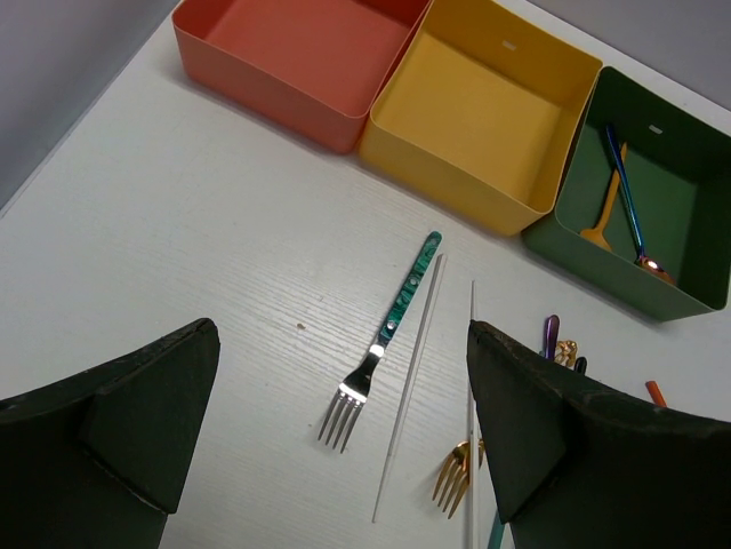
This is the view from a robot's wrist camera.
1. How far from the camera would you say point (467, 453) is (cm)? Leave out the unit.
37
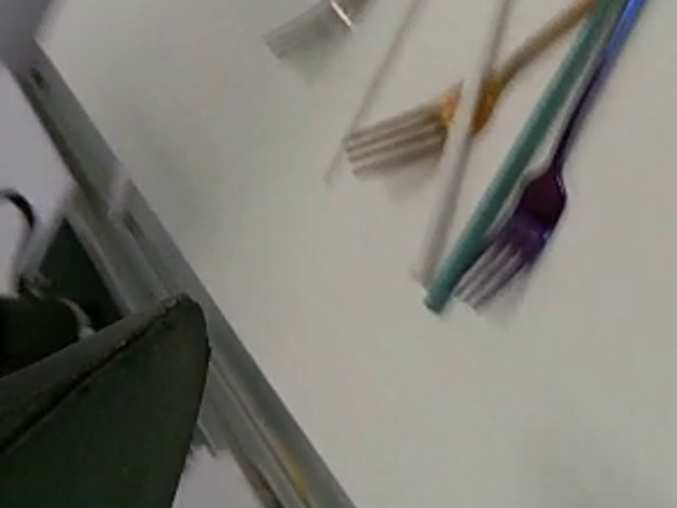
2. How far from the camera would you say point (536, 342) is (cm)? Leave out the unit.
34
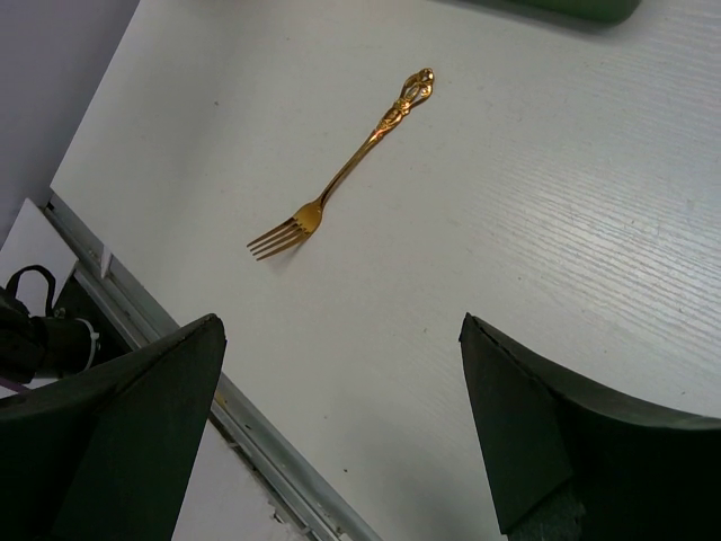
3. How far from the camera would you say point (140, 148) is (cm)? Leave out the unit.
52
